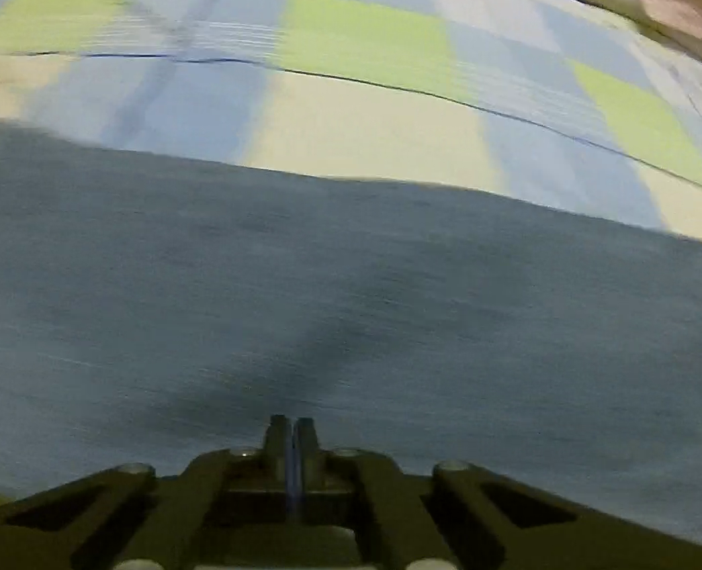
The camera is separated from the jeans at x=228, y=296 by 19.8 cm.
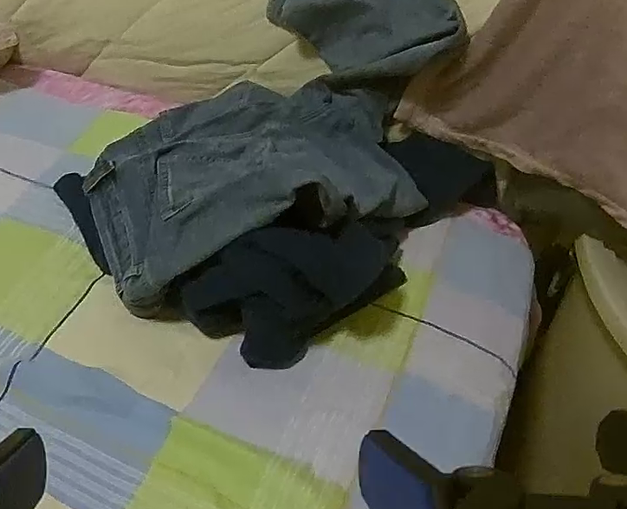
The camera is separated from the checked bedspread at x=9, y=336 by 62.5 cm.
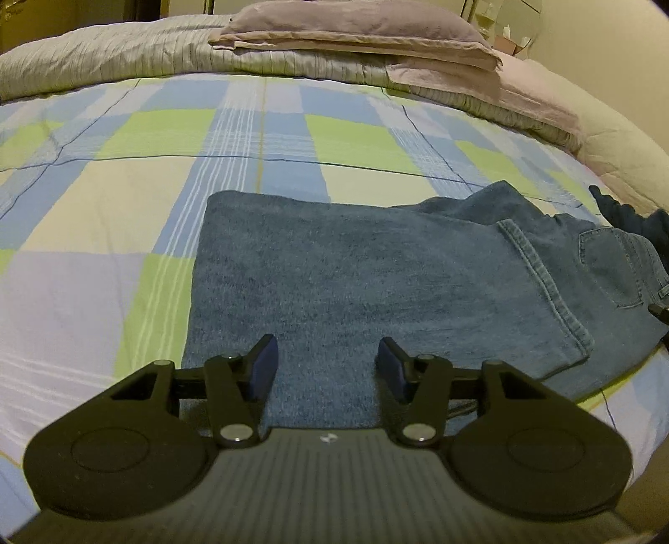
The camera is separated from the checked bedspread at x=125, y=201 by 24.8 cm.
